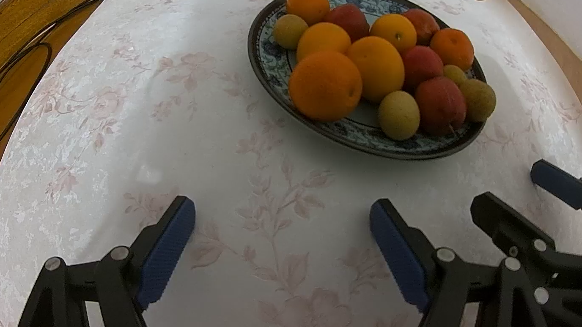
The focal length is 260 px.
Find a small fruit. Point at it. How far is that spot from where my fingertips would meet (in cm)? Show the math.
Where the fingertips would meet: at (281, 198), depth ≈ 13.1 cm
Small fruit: at (325, 85), depth ≈ 11.1 cm
Forward = object depth - fingertip depth = 11.1 - 13.1 = -2.0 cm
Right of the fingertips ≈ 2.0 cm
Down from the fingertips ≈ -5.5 cm
Total distance = √(forward² + right² + down²) = √((-2.0)² + 2.0² + (-5.5)²) = 6.2 cm
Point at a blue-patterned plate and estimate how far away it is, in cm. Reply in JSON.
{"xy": [358, 130], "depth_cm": 13.5}
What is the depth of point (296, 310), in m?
0.09
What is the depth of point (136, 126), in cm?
14.5
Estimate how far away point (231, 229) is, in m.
0.11
